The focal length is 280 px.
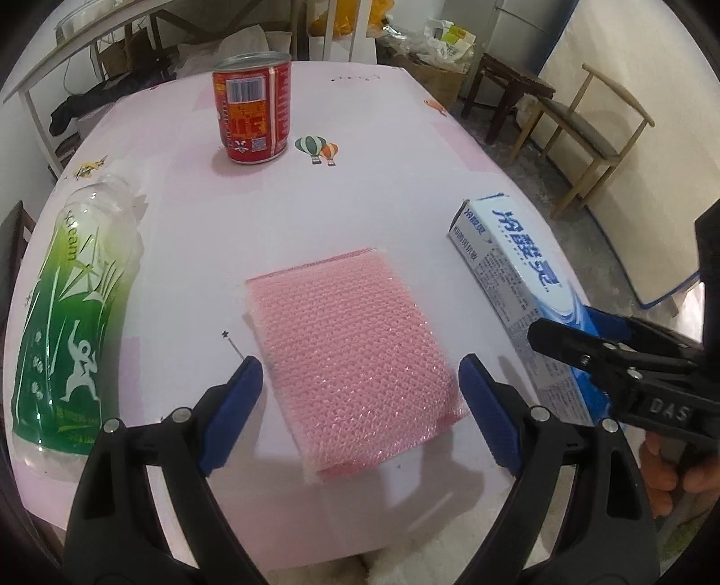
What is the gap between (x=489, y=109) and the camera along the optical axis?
136.8 centimetres

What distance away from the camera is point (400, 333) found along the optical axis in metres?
0.12

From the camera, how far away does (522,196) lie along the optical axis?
0.812ft

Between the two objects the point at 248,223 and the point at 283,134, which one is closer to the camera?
the point at 248,223

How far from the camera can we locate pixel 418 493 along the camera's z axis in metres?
0.12

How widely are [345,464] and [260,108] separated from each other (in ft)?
0.76

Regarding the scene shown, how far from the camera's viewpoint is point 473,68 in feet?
3.53

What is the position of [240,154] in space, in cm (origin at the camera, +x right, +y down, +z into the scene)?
(-10.2, -11.7, 19.9)

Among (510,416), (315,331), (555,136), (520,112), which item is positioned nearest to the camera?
(510,416)

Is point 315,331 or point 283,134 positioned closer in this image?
point 315,331

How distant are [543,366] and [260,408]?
0.551 ft

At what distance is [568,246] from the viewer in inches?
36.05

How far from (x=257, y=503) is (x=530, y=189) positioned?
4.559 ft

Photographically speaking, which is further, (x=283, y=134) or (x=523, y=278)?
(x=283, y=134)

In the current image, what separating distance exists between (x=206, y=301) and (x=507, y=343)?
7.64 inches

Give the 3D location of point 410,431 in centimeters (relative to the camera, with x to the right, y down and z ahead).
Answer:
(2.3, 6.3, 11.2)

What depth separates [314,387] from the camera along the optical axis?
0.11 meters

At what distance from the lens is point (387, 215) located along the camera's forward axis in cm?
20.0

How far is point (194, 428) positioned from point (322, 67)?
19.79 inches

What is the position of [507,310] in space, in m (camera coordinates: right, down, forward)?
(0.097, 0.012, 0.164)

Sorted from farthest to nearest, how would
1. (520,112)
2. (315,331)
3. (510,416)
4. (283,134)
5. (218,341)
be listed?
(520,112) → (283,134) → (218,341) → (315,331) → (510,416)

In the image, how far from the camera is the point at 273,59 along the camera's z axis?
0.478ft

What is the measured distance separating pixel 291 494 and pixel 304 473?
1.4 centimetres
